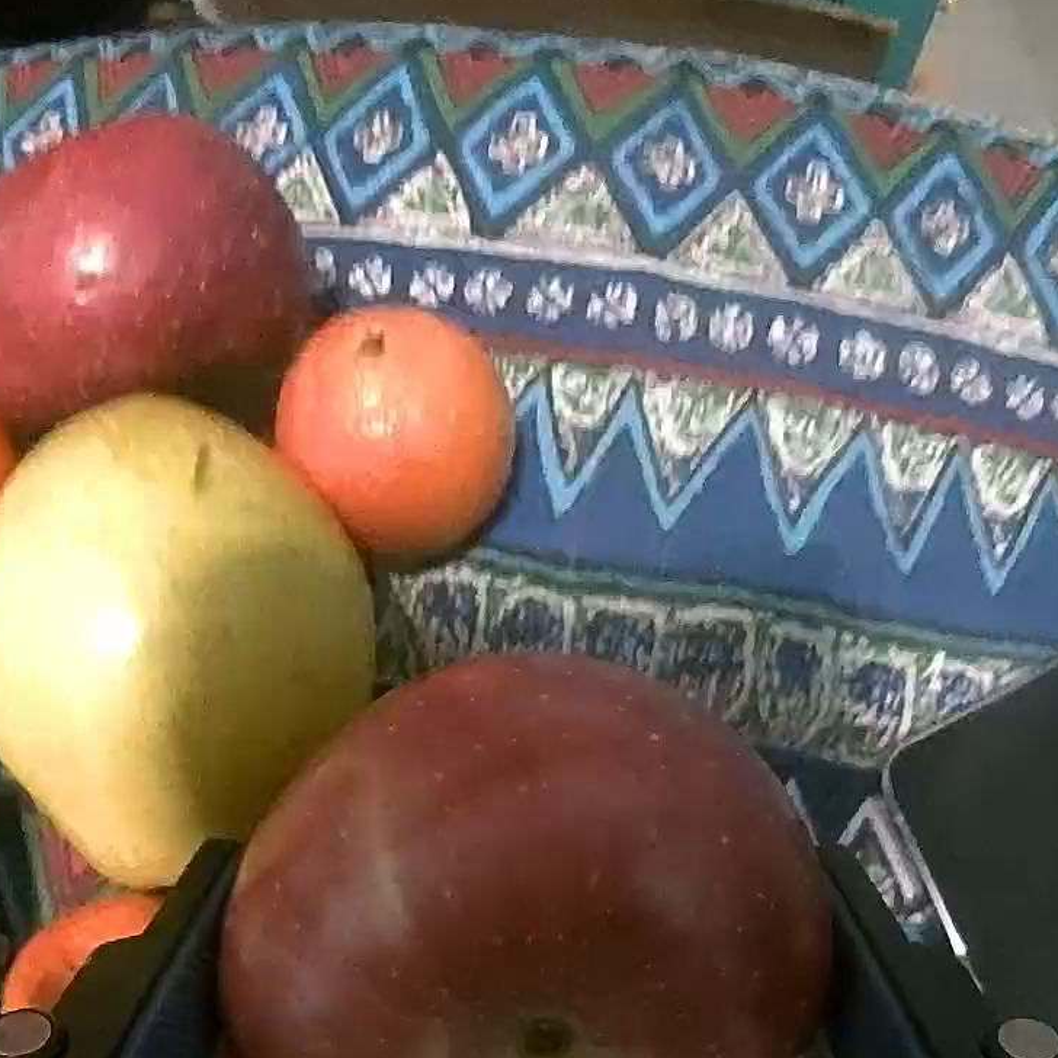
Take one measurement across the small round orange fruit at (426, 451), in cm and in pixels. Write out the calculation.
True size ≈ 4.5 cm
Opposite edges: (321, 330), (485, 520)
Size in pixels = √((485 − 321)² + (520 − 330)²) = 251 px
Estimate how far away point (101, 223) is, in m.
0.13
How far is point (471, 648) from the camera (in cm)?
17.3
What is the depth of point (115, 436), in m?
0.12
